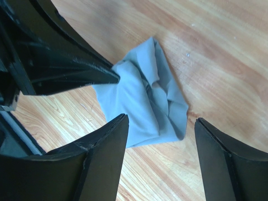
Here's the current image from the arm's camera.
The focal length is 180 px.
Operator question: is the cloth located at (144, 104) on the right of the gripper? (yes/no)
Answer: no
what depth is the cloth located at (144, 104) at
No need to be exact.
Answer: 7 inches
